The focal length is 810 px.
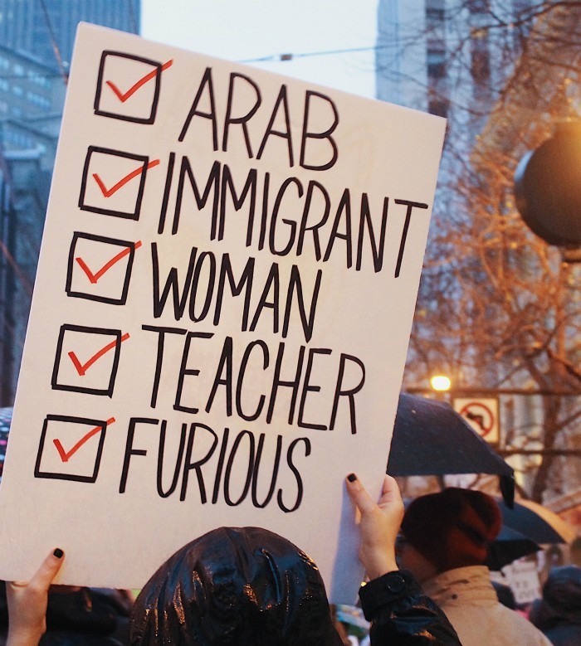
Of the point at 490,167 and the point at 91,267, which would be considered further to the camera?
the point at 490,167

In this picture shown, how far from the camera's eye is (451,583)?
222cm

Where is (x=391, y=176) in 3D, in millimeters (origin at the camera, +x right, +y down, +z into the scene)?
(227, -331, 1827)

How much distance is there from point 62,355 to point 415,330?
1453cm

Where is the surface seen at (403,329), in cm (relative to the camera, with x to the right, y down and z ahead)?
(25, 1, 178)

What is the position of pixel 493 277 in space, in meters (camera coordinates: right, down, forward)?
(2.88, -0.65, 11.52)

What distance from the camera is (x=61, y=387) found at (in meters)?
1.58

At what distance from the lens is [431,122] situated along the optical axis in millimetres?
1858

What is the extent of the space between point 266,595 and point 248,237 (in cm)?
93

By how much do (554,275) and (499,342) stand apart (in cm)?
210

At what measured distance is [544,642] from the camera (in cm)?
210

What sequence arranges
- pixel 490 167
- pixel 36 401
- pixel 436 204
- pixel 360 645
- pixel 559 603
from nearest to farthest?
pixel 36 401 < pixel 559 603 < pixel 360 645 < pixel 490 167 < pixel 436 204

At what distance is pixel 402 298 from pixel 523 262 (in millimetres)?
13177

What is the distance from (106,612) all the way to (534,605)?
8.29 feet

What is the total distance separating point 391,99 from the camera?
58.1 ft

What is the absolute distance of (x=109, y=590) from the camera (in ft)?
10.5

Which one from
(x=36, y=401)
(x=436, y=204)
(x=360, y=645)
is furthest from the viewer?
(x=436, y=204)

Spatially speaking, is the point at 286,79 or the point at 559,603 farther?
the point at 559,603

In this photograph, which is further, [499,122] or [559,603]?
[499,122]

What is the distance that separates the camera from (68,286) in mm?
1588

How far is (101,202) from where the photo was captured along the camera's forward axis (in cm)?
162

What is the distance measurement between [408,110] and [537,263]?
1410 cm

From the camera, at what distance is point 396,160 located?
1.83 metres
